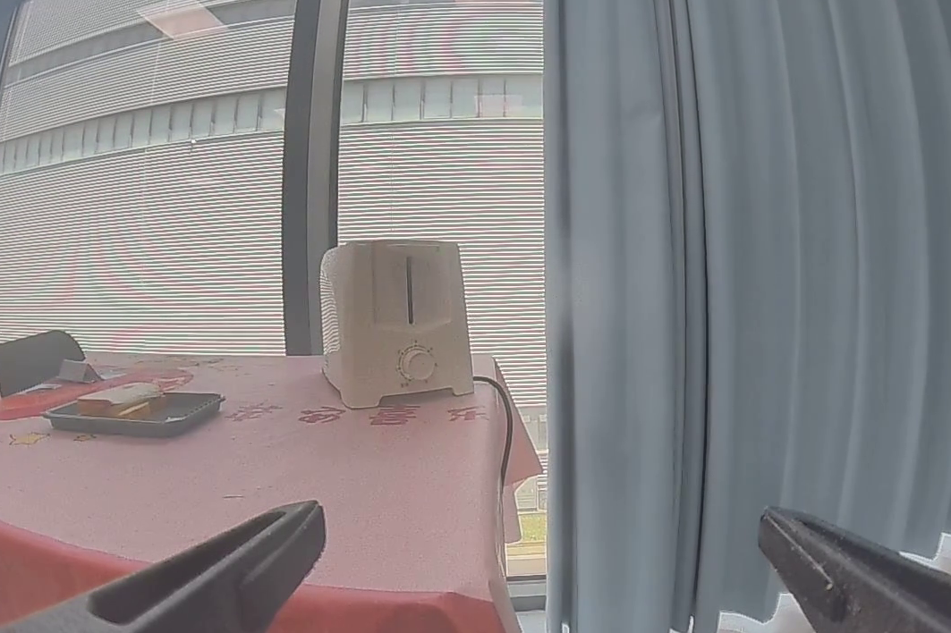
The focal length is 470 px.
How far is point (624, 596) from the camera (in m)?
0.860
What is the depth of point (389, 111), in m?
1.049
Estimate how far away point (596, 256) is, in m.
0.849
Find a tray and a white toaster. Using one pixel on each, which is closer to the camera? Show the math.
Tray: pixel (191, 415), depth ~ 33.1 cm
White toaster: pixel (394, 310), depth ~ 44.1 cm
Compare the depths: 33.1 < 44.1
Answer: tray
